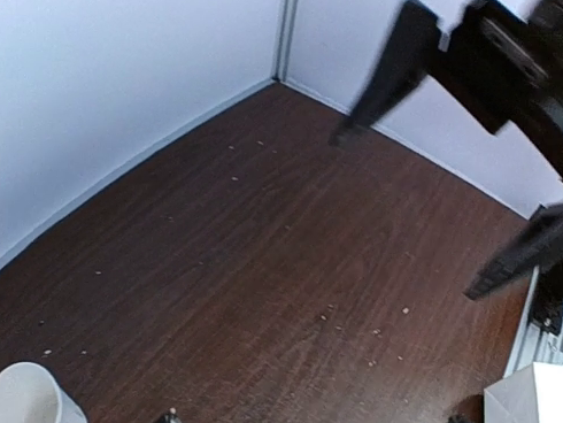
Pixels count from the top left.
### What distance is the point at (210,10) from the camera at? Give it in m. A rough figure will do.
around 0.66 m

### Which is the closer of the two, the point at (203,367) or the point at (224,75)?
the point at (203,367)

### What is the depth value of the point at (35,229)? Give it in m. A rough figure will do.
around 0.56 m

